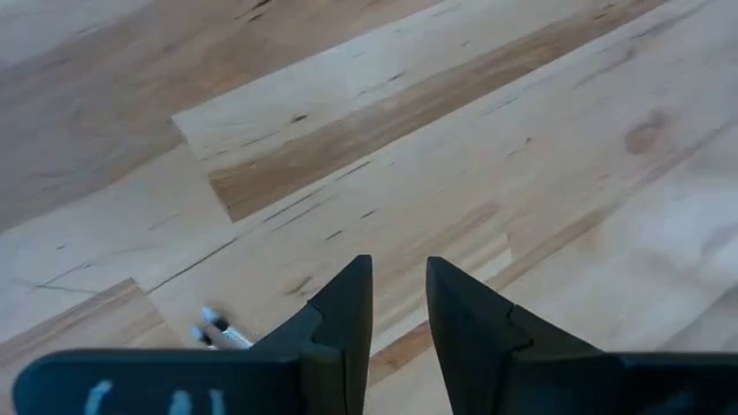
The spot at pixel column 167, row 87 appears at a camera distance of 131 mm.
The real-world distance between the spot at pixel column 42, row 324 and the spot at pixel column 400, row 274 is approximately 141 mm.
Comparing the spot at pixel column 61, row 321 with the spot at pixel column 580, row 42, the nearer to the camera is the spot at pixel column 61, row 321.
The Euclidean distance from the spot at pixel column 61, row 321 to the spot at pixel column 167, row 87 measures 93 mm.
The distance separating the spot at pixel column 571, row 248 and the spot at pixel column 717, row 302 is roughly 173 mm.
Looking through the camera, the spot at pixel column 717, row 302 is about 286 mm away.
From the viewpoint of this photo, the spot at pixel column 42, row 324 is 133 mm away.
